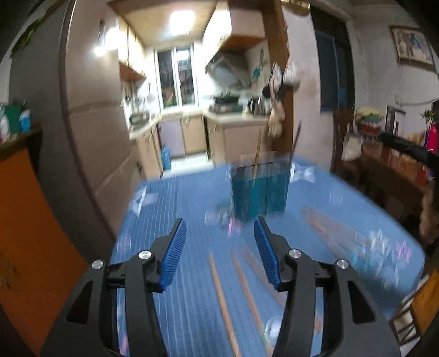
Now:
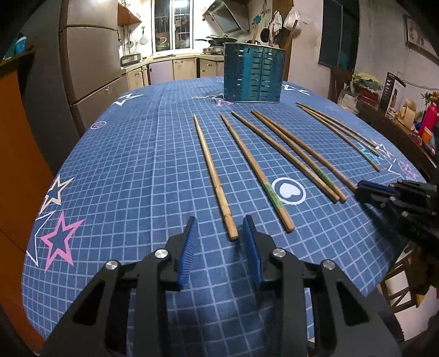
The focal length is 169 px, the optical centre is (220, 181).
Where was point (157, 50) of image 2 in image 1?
[164, 106]
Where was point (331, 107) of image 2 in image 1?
[334, 192]
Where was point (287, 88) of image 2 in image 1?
[293, 174]
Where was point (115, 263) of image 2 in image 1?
on the gripper
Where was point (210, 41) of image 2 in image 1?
[214, 99]
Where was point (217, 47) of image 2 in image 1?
[223, 106]
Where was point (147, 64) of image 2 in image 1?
[156, 124]
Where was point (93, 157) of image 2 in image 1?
hidden
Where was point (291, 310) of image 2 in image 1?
on the gripper
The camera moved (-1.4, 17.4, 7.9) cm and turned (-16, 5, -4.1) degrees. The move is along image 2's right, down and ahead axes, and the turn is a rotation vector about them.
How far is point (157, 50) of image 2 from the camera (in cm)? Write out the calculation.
In image 1: (164, 106)
Lens distortion: too large to triangulate
Depth by eye ≈ 235.1 cm
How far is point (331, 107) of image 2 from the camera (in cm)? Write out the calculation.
In image 1: (334, 192)
Lens distortion: too large to triangulate
Depth by eye ≈ 41.9 cm
